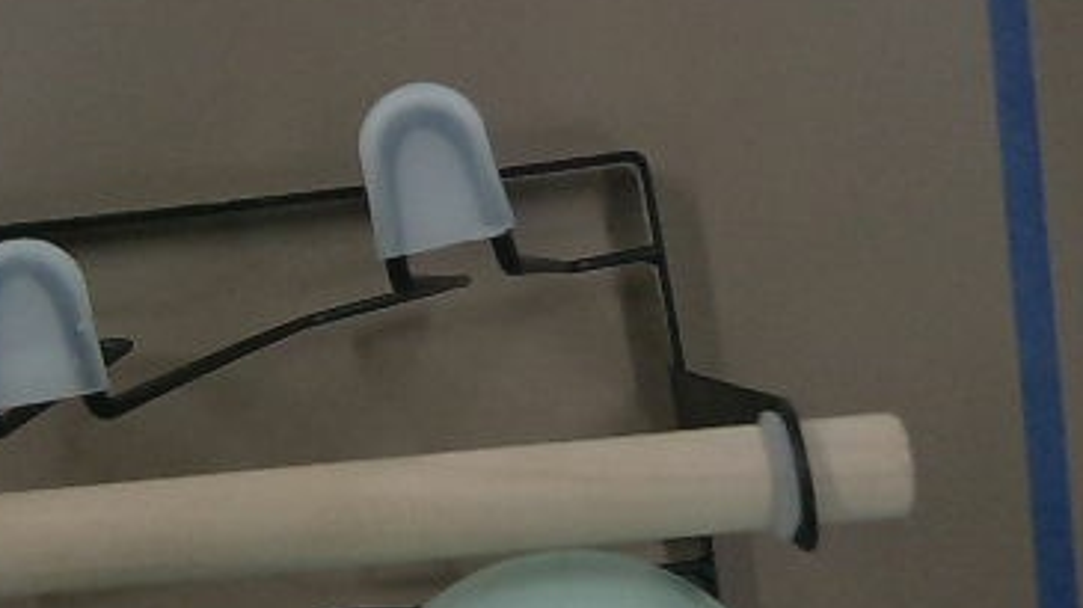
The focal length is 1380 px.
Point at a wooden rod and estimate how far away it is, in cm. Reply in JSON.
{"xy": [677, 481], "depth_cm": 17.9}
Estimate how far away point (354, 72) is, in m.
0.37
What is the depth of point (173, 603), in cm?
35.3
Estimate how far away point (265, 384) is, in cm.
35.9
